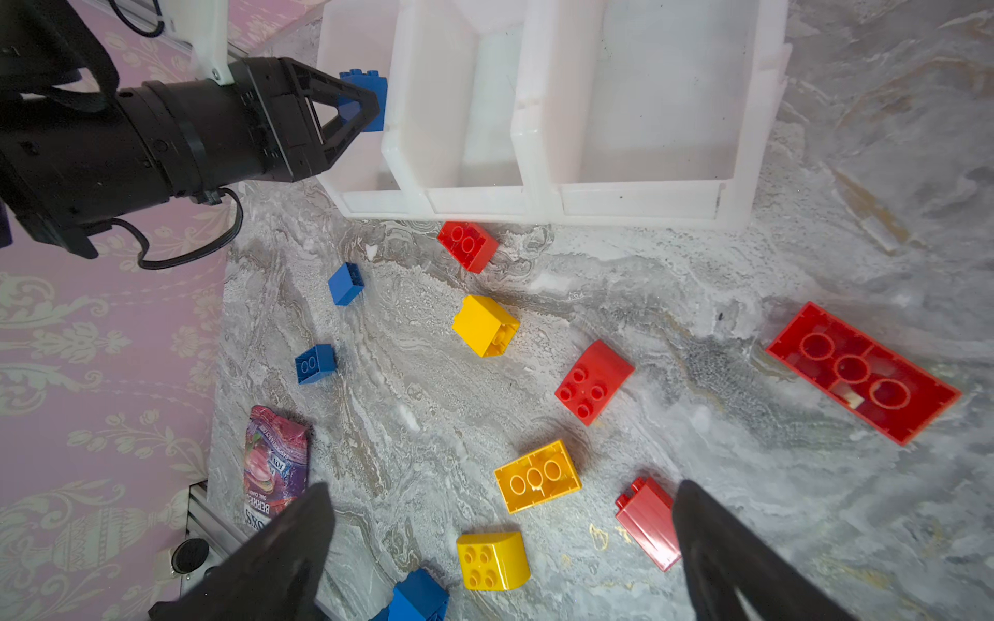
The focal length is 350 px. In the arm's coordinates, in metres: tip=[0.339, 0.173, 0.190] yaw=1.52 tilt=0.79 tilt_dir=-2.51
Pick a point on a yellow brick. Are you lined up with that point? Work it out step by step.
Yellow brick: at (484, 324)
Going straight down, the gripper lands at: (631, 406)
Offset right in the picture ~ -0.101 m
Offset up in the picture ~ 0.055 m
Picture right, in the arm's axes = (cos(yaw), sin(yaw)) = (cos(1.52), sin(1.52)) = (0.051, 0.999)
Picture up, in the arm's axes = (-sin(yaw), cos(yaw)) = (-0.999, 0.051)
Move = offset right * picture right + offset up * picture up = -0.101 * (0.051, 0.999) + 0.055 * (-0.999, 0.051) = (-0.060, -0.098) m
Target = tip + move = (0.339, 0.173) + (-0.060, -0.098) = (0.279, 0.075) m
Length of the move = sqrt((-0.060)**2 + (-0.098)**2) = 0.115 m
Lined up (within 0.02 m)? 0.115 >= 0.02, so no
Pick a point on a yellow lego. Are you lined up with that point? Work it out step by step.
Yellow lego: at (540, 477)
Going straight down, the gripper lands at: (631, 406)
Offset right in the picture ~ -0.064 m
Offset up in the picture ~ -0.051 m
Picture right, in the arm's axes = (cos(yaw), sin(yaw)) = (cos(1.52), sin(1.52)) = (0.051, 0.999)
Picture up, in the arm's axes = (-sin(yaw), cos(yaw)) = (-0.999, 0.051)
Move = offset right * picture right + offset up * picture up = -0.064 * (0.051, 0.999) + (-0.051) * (-0.999, 0.051) = (0.048, -0.067) m
Target = tip + move = (0.339, 0.173) + (0.048, -0.067) = (0.387, 0.106) m
Length of the move = sqrt(0.048**2 + (-0.067)**2) = 0.082 m
Lined up (within 0.02 m)? 0.082 >= 0.02, so no
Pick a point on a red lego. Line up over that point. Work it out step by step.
Red lego: at (857, 371)
Going straight down, the gripper lands at: (631, 406)
Offset right in the picture ~ 0.113 m
Offset up in the picture ~ 0.028 m
Picture right, in the arm's axes = (cos(yaw), sin(yaw)) = (cos(1.52), sin(1.52)) = (0.051, 0.999)
Picture up, in the arm's axes = (-sin(yaw), cos(yaw)) = (-0.999, 0.051)
Move = offset right * picture right + offset up * picture up = 0.113 * (0.051, 0.999) + 0.028 * (-0.999, 0.051) = (-0.022, 0.114) m
Target = tip + move = (0.339, 0.173) + (-0.022, 0.114) = (0.317, 0.287) m
Length of the move = sqrt((-0.022)**2 + 0.114**2) = 0.116 m
Lined up before the move (within 0.02 m)? 0.116 >= 0.02, so no
